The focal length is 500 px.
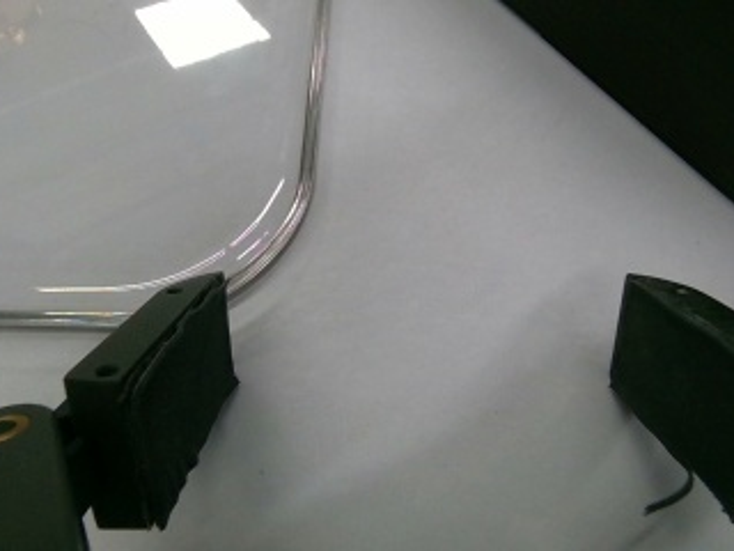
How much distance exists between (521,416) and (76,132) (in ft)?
0.45

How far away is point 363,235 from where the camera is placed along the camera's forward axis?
123 mm

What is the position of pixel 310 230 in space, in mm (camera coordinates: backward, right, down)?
(-123, -14, -11)

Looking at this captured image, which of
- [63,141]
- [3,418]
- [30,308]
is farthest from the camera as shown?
[63,141]

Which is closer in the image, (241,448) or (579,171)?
(241,448)

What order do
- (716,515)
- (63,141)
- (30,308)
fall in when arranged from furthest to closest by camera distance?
(63,141), (30,308), (716,515)

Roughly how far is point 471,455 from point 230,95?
116 millimetres

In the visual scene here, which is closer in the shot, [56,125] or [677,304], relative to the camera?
[677,304]

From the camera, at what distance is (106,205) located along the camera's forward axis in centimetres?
12.9

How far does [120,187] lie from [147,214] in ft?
0.04

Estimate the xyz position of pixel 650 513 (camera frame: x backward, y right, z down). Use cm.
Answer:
(-9.3, 5.4, 4.6)

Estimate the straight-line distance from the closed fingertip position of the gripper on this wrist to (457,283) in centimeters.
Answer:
1.1

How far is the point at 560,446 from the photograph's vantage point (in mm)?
99

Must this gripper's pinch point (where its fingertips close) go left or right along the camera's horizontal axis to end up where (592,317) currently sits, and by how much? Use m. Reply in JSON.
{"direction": "right", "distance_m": 0.039}

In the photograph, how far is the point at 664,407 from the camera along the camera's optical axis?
78mm

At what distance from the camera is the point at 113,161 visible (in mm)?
135

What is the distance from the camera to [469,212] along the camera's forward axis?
12.5 centimetres

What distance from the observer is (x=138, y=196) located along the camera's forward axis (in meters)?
0.13

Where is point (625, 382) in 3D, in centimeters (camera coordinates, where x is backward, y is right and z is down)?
(-9.5, 5.0, 2.1)

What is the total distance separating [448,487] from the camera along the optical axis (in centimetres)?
9.7

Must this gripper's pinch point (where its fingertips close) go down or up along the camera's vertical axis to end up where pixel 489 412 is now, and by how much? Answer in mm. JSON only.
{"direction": "down", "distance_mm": 21}

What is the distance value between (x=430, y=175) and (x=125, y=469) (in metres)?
0.10

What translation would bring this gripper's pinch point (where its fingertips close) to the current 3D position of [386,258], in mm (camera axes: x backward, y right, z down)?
(-6, -8, -12)

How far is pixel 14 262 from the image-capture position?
0.400ft

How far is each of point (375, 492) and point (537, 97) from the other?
0.372 feet

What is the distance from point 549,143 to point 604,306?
48mm

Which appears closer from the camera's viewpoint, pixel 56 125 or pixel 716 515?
pixel 716 515
